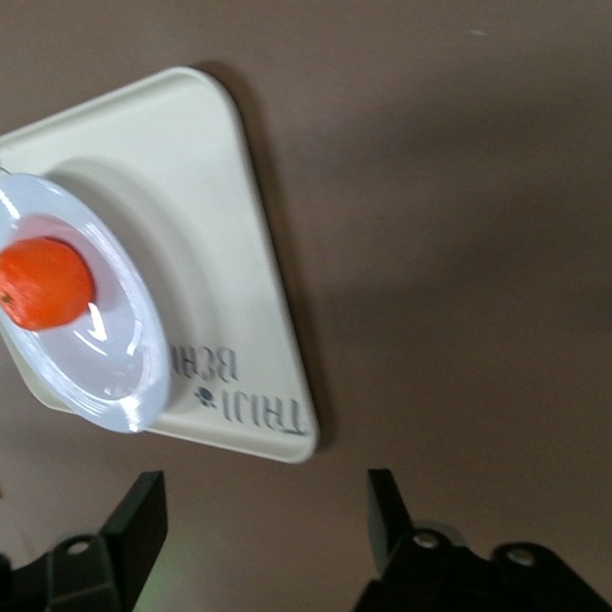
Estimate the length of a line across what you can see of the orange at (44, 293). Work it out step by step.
True size ≈ 7.0 cm
Edges: (30, 238), (53, 327)
Apparent size = sqrt((53 - 30)^2 + (327 - 238)^2) = 92 px
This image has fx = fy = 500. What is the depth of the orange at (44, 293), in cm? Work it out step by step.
Depth = focal length * true size / apparent size = 500 * 7.0 / 92 = 38.0 cm
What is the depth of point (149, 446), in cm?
48.3
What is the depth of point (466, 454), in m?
0.285
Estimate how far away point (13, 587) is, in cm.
10.4
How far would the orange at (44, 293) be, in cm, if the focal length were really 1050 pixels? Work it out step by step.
Depth = focal length * true size / apparent size = 1050 * 7.0 / 92 = 79.9 cm
